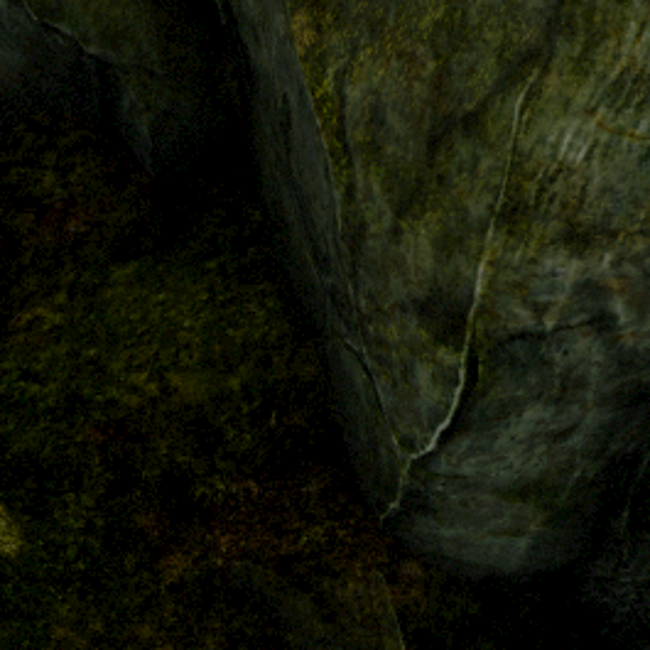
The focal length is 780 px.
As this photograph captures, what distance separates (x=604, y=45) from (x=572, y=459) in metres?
0.95

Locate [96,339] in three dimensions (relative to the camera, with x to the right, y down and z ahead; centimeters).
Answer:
(-78, 6, 257)

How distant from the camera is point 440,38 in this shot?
156 cm

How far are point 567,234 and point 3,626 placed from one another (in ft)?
5.98

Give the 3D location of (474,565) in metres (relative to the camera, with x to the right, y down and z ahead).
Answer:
(0.41, 0.69, 2.23)

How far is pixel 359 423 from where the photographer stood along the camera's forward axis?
2.19 m

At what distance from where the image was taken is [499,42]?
1458mm

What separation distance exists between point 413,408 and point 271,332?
84 cm

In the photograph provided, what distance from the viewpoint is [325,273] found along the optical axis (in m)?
2.19

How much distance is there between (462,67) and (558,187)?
11.2 inches

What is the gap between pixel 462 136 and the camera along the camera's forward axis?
5.08ft

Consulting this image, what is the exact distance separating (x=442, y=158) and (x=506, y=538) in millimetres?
1033

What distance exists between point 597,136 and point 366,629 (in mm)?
1469

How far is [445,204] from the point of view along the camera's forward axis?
63.1 inches

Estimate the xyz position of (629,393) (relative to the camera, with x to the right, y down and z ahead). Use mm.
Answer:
(625, 160, 1769)

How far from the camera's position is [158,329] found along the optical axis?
260 cm

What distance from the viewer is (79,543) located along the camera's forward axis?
225 centimetres

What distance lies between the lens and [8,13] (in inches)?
125
